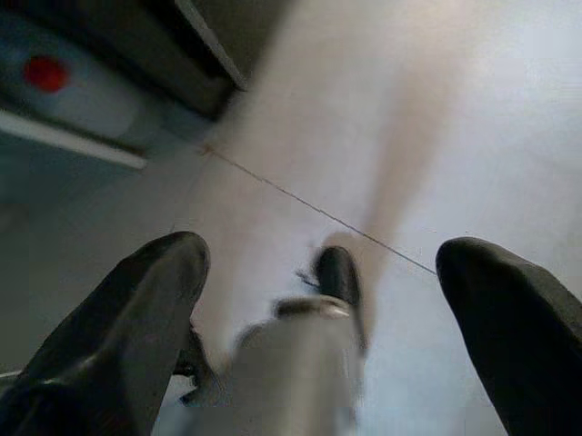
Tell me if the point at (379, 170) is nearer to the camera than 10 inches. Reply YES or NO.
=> NO
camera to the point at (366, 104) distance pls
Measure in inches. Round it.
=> Maybe 23 inches.
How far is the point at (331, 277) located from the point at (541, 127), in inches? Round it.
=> I'd say 15 inches.
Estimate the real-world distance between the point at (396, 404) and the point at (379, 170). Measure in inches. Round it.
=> ~15 inches
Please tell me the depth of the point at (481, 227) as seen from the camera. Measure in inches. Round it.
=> It's about 22 inches away.
